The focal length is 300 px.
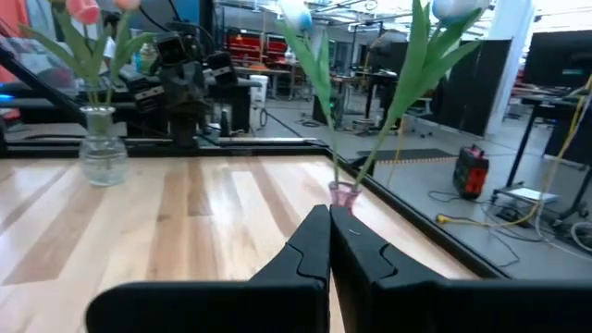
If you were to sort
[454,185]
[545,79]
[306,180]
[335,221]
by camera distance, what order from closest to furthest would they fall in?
[335,221] < [306,180] < [545,79] < [454,185]

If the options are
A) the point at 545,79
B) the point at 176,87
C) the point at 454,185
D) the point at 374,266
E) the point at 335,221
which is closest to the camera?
the point at 374,266

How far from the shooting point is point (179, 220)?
45.0 cm

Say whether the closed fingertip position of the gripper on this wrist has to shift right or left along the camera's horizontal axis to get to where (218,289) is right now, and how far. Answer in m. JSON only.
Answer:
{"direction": "left", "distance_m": 0.020}

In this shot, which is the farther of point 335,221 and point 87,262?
point 87,262

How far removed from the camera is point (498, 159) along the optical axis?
4.668m

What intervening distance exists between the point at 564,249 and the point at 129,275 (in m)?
3.005

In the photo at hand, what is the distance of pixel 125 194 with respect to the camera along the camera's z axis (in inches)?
20.00

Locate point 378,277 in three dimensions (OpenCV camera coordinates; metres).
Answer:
(0.016, 0.022, 0.058)

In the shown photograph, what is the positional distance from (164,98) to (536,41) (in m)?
3.255

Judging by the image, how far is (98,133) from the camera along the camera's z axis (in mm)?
497

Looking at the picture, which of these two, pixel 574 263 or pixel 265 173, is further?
pixel 574 263

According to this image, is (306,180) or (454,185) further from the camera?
(454,185)

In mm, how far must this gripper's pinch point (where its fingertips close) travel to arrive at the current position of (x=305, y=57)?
273

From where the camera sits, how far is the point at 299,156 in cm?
80.7

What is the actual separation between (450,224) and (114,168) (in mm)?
2589

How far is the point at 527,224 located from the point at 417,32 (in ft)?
10.237

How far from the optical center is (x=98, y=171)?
0.507 metres

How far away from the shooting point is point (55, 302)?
28.8 cm

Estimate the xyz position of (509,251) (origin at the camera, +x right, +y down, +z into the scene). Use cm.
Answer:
(154.7, 62.0, 217.9)

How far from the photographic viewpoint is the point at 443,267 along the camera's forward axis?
1.316ft

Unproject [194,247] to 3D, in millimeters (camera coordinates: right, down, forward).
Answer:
(-139, 106, 393)

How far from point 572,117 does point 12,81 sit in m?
3.338

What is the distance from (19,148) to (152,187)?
1.082ft

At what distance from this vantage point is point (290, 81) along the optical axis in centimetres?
643.6

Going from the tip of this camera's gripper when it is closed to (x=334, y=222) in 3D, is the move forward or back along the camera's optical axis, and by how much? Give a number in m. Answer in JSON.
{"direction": "back", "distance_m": 0.021}

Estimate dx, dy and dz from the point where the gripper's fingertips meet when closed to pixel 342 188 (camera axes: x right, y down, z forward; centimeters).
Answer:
(3.9, 0.6, 23.8)
